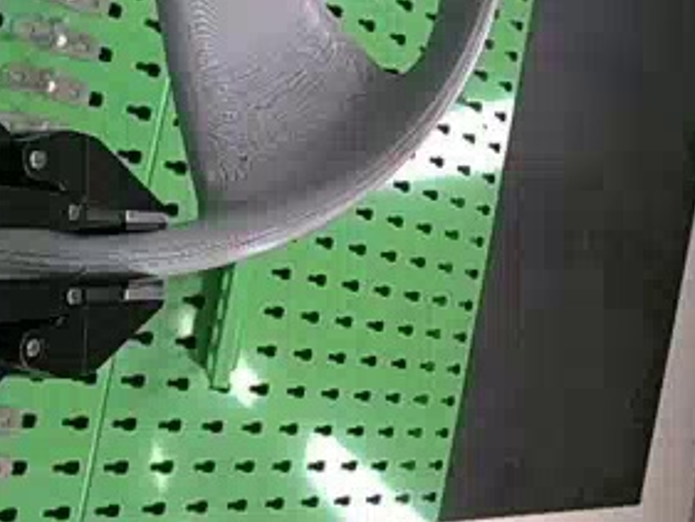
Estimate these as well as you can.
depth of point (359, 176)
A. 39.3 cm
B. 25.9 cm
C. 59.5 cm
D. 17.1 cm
D.
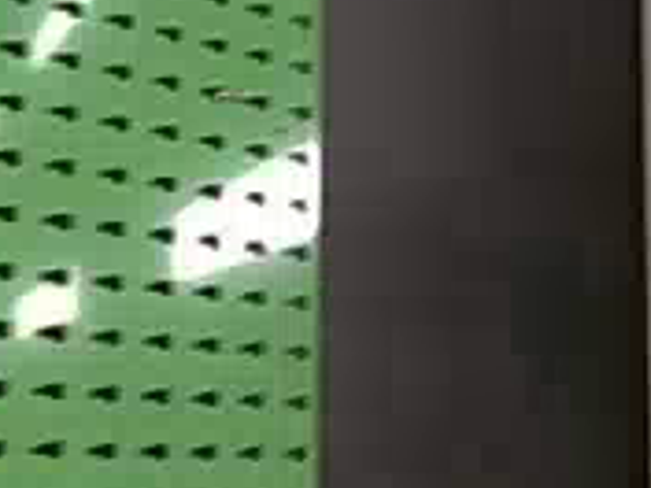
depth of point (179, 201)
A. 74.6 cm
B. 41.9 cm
A.
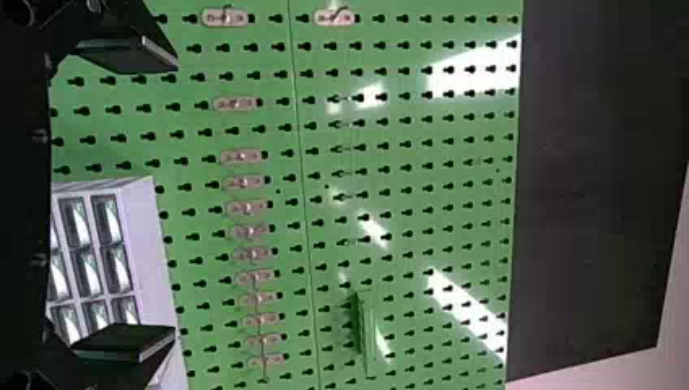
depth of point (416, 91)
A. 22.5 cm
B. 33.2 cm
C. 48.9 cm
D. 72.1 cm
D.
